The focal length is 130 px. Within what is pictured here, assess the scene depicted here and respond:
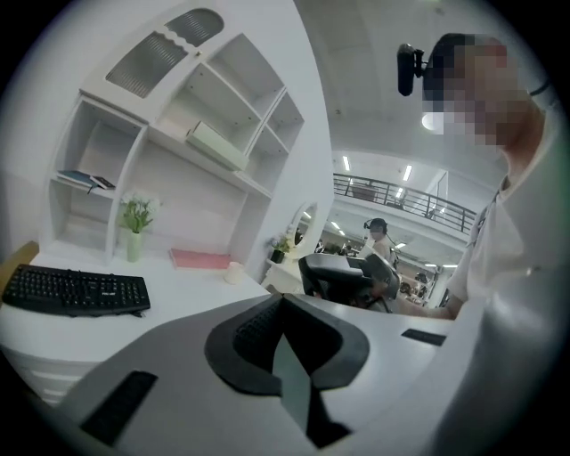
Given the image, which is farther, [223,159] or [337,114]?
[337,114]

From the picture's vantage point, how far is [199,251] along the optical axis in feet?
2.500

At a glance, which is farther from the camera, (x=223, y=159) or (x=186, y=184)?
(x=186, y=184)

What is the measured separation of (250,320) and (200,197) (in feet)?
2.612

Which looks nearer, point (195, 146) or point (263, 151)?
point (195, 146)

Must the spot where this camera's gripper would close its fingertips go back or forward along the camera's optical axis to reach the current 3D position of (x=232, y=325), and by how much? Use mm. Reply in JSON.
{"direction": "back", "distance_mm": 49}

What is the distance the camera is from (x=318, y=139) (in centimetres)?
141.3

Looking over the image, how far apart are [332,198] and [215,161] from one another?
228.0cm

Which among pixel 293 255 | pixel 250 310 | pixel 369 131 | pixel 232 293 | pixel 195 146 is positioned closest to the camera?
pixel 250 310

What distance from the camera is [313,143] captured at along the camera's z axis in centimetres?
136.7

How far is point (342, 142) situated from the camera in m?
4.071

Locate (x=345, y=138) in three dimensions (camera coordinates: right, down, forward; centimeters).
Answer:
(222.8, -320.5, 397.5)

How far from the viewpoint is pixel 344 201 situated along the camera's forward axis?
423.1 centimetres

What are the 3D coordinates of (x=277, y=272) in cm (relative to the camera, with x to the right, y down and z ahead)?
(-4.5, 43.4, 128.3)

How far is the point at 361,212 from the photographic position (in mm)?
3955

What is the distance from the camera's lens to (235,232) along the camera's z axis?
36.33 inches

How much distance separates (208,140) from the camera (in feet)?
1.189

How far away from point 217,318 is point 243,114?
797mm

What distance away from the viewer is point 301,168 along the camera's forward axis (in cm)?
132.5

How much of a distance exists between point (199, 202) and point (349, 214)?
175.49 inches

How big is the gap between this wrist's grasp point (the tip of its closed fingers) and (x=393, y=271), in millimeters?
157

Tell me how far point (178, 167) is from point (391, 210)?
475.4 centimetres

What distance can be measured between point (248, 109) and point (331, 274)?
0.739 m

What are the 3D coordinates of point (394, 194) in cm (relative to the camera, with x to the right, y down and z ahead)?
(370.0, -112.8, 358.0)

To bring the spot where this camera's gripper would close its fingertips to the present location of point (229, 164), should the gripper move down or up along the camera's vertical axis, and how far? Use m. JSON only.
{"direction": "up", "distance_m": 0.314}

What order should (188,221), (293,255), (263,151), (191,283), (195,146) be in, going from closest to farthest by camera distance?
(195,146) → (191,283) → (188,221) → (263,151) → (293,255)

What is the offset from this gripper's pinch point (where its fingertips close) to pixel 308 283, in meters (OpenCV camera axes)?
(0.025, 0.016, 0.051)
